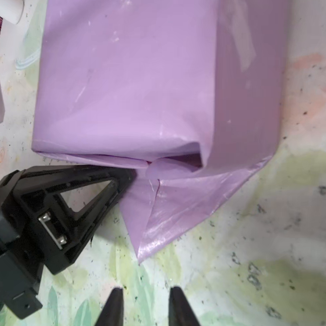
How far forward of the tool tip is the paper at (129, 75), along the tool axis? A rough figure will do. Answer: approximately 4 centimetres
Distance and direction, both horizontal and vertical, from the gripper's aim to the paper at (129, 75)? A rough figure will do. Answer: 1 centimetre left, then 8 centimetres up
